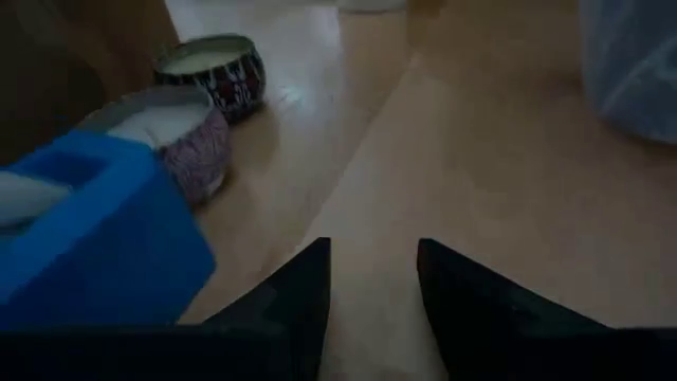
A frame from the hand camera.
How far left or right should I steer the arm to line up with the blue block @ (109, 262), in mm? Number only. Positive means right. -68
